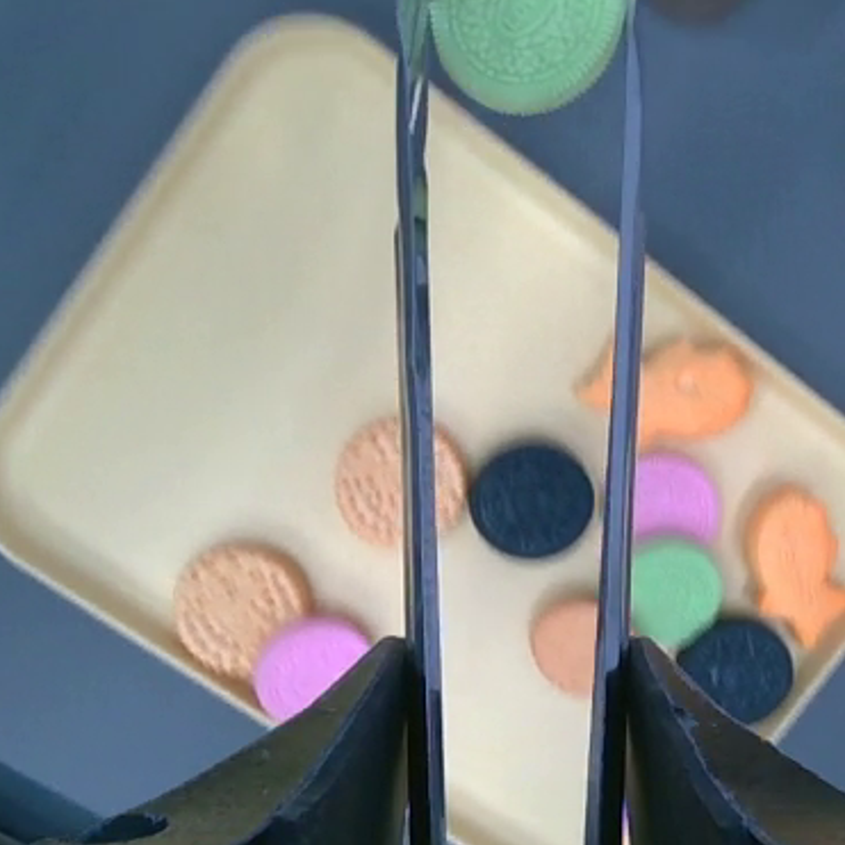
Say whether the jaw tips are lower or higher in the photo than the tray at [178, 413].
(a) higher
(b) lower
b

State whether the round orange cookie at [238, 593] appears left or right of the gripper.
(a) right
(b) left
b

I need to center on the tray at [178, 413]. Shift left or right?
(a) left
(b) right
a

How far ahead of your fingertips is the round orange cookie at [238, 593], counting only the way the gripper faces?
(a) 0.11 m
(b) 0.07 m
a

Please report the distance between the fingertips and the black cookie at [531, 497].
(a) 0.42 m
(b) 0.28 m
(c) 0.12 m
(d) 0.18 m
d

